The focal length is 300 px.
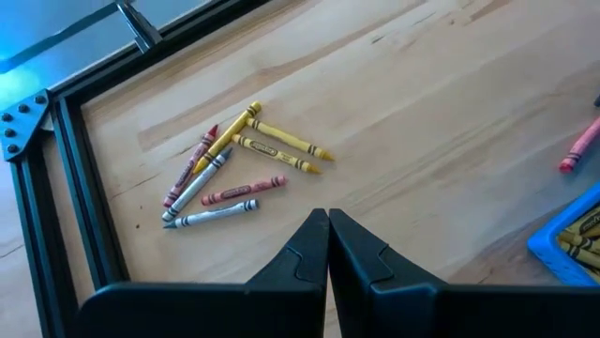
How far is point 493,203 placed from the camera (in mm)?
248

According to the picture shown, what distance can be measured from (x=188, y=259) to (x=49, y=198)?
0.16m

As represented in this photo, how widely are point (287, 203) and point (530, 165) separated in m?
0.21

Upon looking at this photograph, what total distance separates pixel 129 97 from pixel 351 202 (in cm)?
26.4

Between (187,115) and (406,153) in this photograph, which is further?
(187,115)

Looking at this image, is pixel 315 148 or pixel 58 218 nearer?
pixel 315 148

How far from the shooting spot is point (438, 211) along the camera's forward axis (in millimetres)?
253

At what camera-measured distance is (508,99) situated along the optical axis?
26.8cm

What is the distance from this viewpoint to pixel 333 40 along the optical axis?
310 millimetres

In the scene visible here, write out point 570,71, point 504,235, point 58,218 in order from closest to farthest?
point 504,235 < point 570,71 < point 58,218

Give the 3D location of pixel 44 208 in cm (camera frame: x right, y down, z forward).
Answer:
(-25.4, 3.7, 29.6)

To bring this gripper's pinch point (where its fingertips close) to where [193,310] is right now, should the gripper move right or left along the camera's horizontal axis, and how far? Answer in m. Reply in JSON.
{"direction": "left", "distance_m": 0.023}

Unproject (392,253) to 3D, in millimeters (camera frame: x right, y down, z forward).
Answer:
(21, 19, 71)

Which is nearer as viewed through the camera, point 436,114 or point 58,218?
point 436,114

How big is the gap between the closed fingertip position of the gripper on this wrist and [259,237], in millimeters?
172

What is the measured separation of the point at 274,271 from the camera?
0.06 meters

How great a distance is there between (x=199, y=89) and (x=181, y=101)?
0.02 meters

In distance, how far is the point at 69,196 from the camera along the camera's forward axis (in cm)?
30.4

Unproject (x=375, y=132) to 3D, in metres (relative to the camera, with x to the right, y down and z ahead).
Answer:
(0.067, -0.036, 0.278)

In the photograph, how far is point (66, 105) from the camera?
319 millimetres

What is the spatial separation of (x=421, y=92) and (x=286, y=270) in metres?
0.26

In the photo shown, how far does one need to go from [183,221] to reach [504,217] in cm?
27.7

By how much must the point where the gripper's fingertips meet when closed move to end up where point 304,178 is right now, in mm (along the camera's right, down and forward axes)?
(-8, -13, 168)

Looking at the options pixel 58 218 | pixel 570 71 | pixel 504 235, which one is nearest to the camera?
pixel 504 235

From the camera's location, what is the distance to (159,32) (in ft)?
1.07

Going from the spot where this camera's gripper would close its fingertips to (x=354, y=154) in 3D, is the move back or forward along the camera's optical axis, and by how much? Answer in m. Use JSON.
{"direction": "forward", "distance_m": 0.167}

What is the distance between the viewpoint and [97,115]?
1.087 feet
